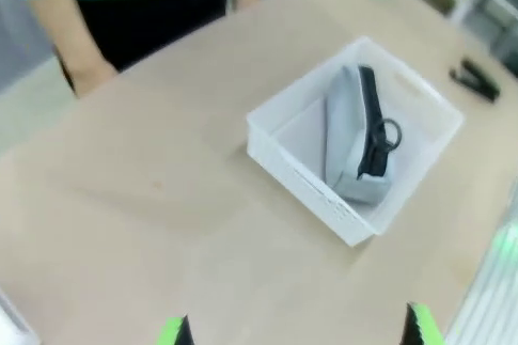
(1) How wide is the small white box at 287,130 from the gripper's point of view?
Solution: It's about 21.6cm across.
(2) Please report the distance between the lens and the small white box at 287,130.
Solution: 55.8cm or so.
